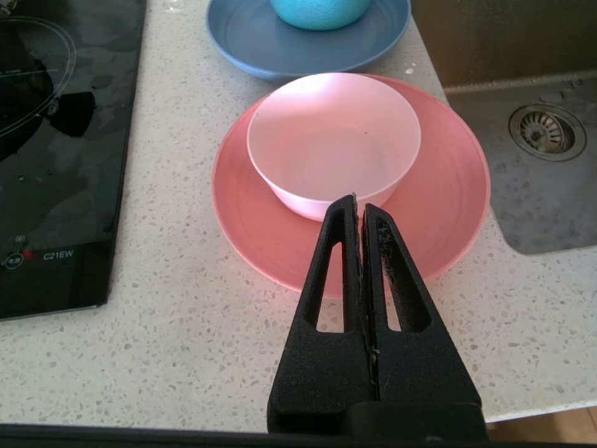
The photo places the countertop at column 196, row 348 at a depth of 248 mm.
The segment joining the pale pink dish at column 333, row 140 and the salmon-pink plate at column 445, row 212 has a length of 100 mm.
The countertop at column 196, row 348 and point column 578, row 286 are 250 mm apart.
The salmon-pink plate at column 445, row 212 appears at a camera distance of 264 mm.
The distance between the lens and point column 173, row 259 is 278 mm.
Looking through the camera, the pale pink dish at column 333, row 140 is about 307 mm away.
